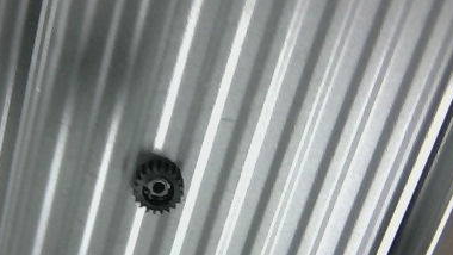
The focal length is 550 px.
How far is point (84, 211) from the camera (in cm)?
28.3
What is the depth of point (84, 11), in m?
0.26
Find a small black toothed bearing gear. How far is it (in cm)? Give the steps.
Position in the image: (156, 184)
Opposite edges: (157, 156), (157, 211)
Size in the image = 211 - 156 = 55 px
Physical size ~ 2.7 cm
Depth = focal length * physical size / size in the image = 550 * 2.7 / 55 = 27.0 cm
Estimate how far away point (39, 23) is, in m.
0.26
